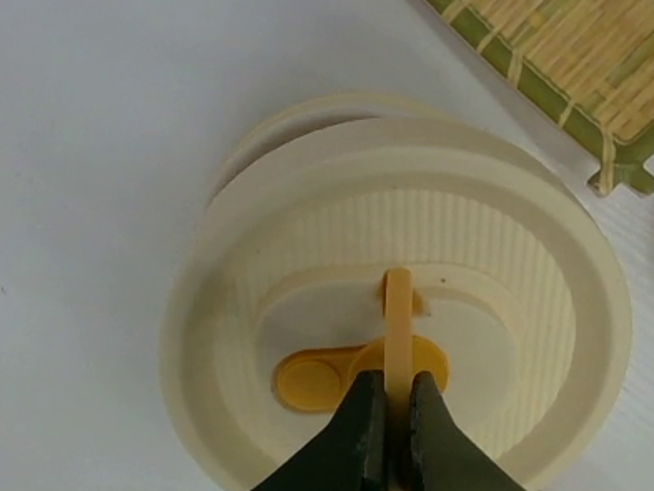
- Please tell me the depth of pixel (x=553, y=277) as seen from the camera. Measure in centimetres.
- Pixel (x=553, y=277) sits about 14.9 centimetres away.
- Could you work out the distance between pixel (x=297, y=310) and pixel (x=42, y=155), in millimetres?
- Around 165 millimetres, point to point.
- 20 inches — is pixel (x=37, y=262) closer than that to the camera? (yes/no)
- yes
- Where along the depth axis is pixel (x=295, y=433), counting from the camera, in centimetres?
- Roughly 16.6 centimetres.
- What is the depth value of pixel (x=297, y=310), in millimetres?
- Roughly 152 millimetres from the viewpoint.
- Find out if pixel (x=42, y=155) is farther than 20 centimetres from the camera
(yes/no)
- yes
